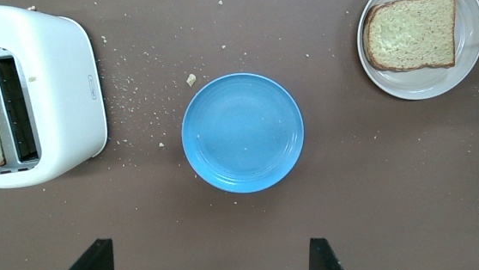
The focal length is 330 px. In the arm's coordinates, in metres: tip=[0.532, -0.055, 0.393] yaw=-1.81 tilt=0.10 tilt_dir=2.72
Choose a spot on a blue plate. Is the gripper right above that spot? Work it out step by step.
Blue plate: at (243, 124)
Where the gripper would land: (232, 112)
Error right in the picture: about 0.018 m
Error up in the picture: about -0.020 m
Picture right, in the arm's axes = (cos(yaw), sin(yaw)) = (cos(-1.81), sin(-1.81)) = (-0.237, -0.972)
Picture up, in the arm's axes = (-sin(yaw), cos(yaw)) = (0.972, -0.237)
Move = error right * picture right + error up * picture up = 0.018 * (-0.237, -0.972) + (-0.020) * (0.972, -0.237) = (-0.024, -0.013) m
New position = tip + move = (0.532, -0.055) + (-0.024, -0.013) = (0.508, -0.068) m
Distance to move = sqrt((-0.024)^2 + (-0.013)^2) = 0.027 m
Lined up (within 0.02 m)? 0.027 >= 0.02, so no
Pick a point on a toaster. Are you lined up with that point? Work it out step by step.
Toaster: at (33, 56)
Where the gripper would land: (232, 112)
Error right in the picture: about -0.227 m
Error up in the picture: about 0.096 m
Picture right, in the arm's axes = (cos(yaw), sin(yaw)) = (cos(-1.81), sin(-1.81)) = (-0.237, -0.972)
Picture up, in the arm's axes = (-sin(yaw), cos(yaw)) = (0.972, -0.237)
Move = error right * picture right + error up * picture up = -0.227 * (-0.237, -0.972) + 0.096 * (0.972, -0.237) = (0.147, 0.198) m
New position = tip + move = (0.532, -0.055) + (0.147, 0.198) = (0.679, 0.143) m
Distance to move = sqrt(0.147^2 + 0.198^2) = 0.247 m
Lined up (within 0.02 m)? 0.247 >= 0.02, so no
